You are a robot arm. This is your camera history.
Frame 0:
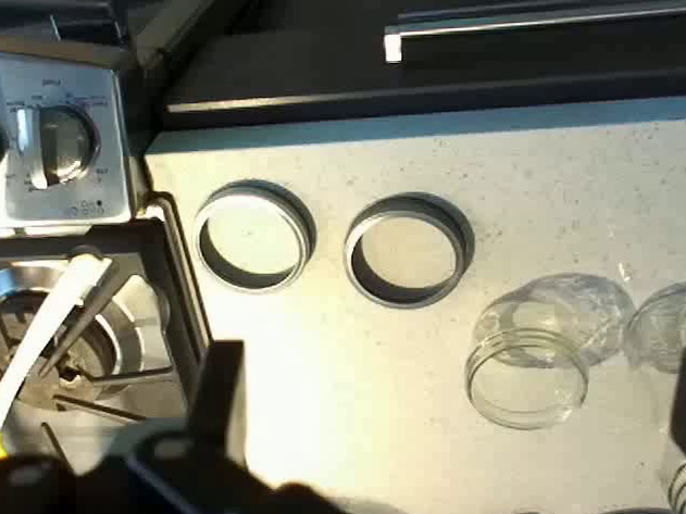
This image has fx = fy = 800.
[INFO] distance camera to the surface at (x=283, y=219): 56.7 cm
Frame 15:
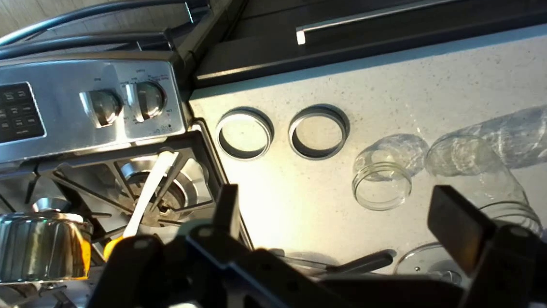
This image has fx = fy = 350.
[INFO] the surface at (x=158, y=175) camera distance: 55.6 cm
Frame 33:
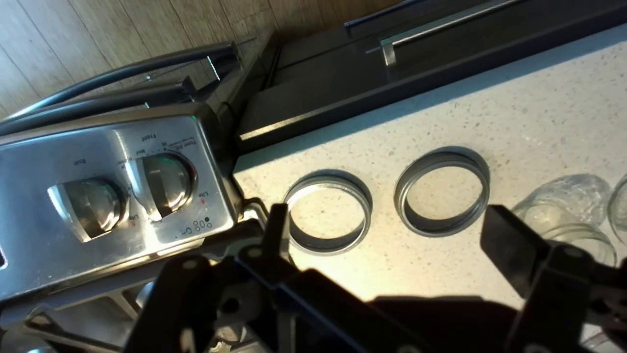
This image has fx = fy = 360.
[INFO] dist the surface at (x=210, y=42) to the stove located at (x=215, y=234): 97.7 cm
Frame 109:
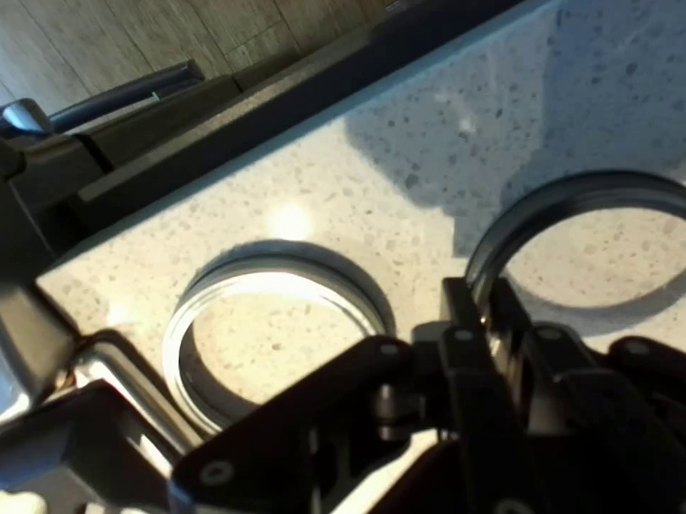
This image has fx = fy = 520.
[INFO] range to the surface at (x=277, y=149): 18.1 cm
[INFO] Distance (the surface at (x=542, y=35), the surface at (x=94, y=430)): 20.8 cm
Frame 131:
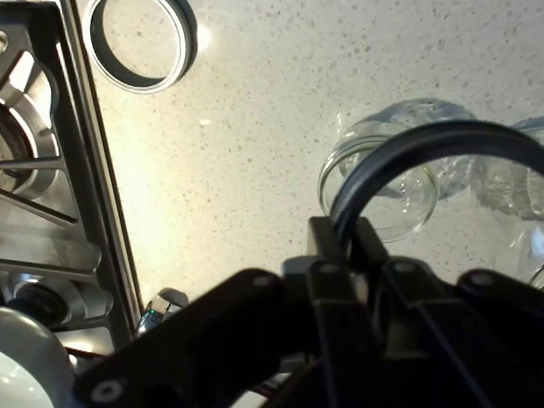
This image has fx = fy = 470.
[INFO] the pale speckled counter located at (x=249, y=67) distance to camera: 37.0 cm
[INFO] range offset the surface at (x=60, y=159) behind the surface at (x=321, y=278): 27.6 cm
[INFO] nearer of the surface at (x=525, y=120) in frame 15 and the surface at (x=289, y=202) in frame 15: The surface at (x=525, y=120) in frame 15
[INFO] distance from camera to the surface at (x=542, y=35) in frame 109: 15.9 cm
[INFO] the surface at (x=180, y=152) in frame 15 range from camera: 52.5 cm
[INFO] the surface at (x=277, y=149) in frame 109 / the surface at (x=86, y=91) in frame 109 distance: 107.7 cm
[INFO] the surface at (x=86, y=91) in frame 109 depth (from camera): 109.3 cm
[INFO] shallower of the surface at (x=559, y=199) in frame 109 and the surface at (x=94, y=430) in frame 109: The surface at (x=559, y=199) in frame 109
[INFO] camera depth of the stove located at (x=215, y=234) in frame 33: 33.3 cm
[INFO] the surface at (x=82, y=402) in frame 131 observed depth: 7.9 cm
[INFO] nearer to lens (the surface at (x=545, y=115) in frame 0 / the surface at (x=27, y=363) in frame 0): The surface at (x=545, y=115) in frame 0
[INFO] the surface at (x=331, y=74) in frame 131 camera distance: 36.2 cm
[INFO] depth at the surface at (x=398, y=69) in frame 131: 35.2 cm
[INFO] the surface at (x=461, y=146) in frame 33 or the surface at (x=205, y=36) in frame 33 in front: The surface at (x=461, y=146) in frame 33
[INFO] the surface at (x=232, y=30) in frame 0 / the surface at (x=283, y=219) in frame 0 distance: 34.0 cm
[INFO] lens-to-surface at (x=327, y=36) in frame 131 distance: 34.8 cm
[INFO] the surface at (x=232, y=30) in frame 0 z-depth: 82.7 cm
